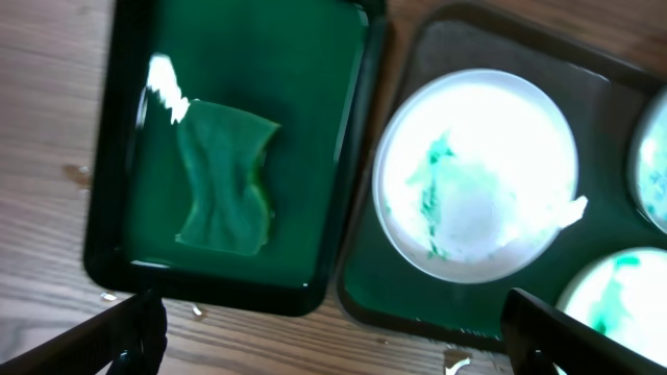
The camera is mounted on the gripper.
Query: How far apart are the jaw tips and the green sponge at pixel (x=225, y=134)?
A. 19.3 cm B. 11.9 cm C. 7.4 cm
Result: A.
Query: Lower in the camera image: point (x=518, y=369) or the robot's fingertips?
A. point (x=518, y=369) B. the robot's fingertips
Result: A.
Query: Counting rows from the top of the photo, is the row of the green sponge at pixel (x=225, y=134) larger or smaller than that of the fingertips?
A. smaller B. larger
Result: A.
